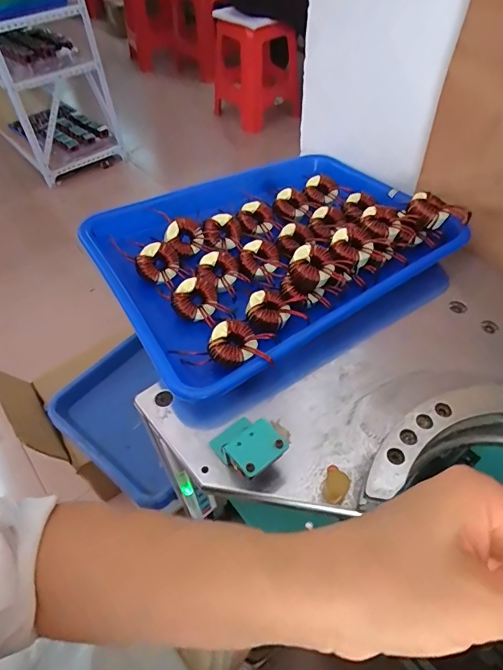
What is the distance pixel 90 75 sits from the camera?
86.07 inches

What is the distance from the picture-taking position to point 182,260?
1.417 ft

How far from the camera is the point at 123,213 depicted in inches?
17.48

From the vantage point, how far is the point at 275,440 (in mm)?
289

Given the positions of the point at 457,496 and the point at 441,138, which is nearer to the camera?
the point at 457,496

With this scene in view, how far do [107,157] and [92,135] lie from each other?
0.508 feet

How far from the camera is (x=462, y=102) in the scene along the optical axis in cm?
37.5

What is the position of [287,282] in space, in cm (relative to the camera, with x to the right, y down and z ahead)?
(3.3, -4.7, 39.2)

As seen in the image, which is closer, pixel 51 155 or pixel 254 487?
pixel 254 487

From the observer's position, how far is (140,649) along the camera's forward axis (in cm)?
40.8

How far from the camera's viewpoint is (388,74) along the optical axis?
55.6 cm

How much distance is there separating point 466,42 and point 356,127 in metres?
0.27

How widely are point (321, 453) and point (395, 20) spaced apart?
496 millimetres

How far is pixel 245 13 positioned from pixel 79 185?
1.31 m

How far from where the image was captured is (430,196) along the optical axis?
43.2 cm

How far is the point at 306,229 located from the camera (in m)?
0.46

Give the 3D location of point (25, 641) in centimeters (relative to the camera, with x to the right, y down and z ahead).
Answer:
(-13.6, 18.5, 26.2)

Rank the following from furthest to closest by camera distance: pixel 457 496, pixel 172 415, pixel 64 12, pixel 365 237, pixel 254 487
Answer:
pixel 64 12, pixel 365 237, pixel 172 415, pixel 254 487, pixel 457 496

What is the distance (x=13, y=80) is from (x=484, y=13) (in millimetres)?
2122

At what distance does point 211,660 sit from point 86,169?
2.46 m

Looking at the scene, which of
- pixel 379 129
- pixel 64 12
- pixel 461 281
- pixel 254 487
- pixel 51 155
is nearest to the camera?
pixel 254 487

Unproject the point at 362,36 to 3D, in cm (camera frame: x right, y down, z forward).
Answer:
(13.1, -35.2, 51.2)
